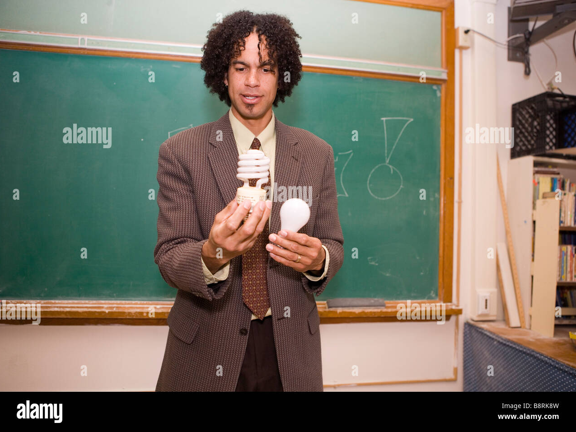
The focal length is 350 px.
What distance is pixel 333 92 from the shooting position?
7.72 feet

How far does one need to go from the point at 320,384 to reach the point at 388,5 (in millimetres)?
2416

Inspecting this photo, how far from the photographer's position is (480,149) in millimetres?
2475

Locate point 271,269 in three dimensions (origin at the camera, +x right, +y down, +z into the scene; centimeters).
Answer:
(-6, 19, 123)

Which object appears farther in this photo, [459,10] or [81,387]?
[459,10]

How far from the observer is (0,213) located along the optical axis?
2.07 metres

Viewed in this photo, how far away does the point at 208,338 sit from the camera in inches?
46.6

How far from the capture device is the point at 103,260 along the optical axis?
84.9 inches

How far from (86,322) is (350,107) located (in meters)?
2.17

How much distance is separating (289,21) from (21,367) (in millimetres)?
2449

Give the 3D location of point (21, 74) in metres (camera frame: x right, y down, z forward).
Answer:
(-1.59, -0.84, 2.09)

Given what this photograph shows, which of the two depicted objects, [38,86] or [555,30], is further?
[555,30]

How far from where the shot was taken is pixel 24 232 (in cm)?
209

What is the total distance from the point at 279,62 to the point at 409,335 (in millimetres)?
1978

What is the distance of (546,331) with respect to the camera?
7.47 ft

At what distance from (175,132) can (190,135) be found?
102 centimetres

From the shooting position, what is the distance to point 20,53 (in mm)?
2091

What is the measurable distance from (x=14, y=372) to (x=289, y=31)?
2.46 metres

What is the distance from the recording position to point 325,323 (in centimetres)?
231

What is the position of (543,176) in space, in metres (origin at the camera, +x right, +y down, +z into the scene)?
(1.75, -0.27, 2.40)
